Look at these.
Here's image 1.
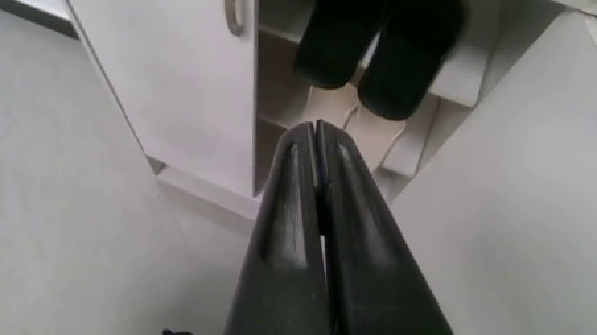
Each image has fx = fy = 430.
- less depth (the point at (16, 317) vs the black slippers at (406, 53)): the black slippers at (406, 53)
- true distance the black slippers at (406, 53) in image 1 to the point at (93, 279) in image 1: 88.4 cm
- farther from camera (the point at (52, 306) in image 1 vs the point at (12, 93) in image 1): the point at (12, 93) in image 1
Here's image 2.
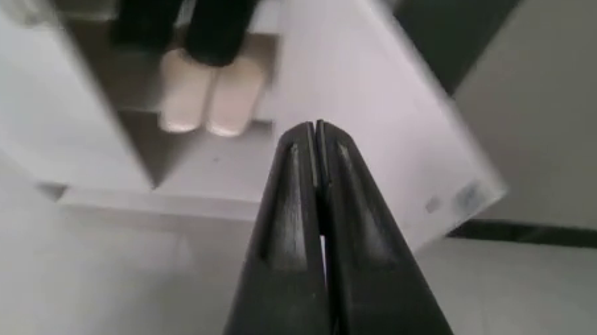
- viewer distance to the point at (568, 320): 111.0 cm
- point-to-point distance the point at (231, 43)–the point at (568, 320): 108.4 cm
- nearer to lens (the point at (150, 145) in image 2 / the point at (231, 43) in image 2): the point at (231, 43) in image 2
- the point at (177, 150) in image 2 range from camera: 99.5 cm
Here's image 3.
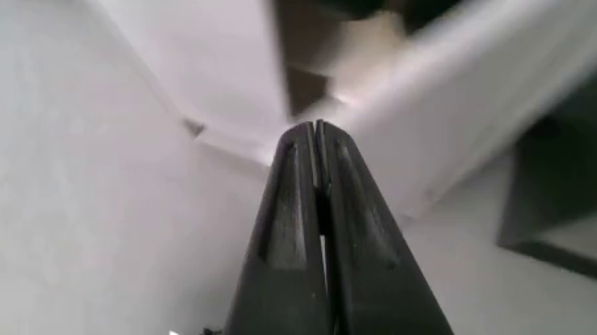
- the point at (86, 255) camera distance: 102.6 cm
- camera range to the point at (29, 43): 120.6 cm
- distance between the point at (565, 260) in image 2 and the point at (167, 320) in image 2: 102.3 cm
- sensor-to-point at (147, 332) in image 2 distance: 98.6 cm
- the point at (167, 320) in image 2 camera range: 99.9 cm
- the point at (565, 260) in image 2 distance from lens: 115.5 cm
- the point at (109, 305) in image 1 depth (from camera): 100.5 cm
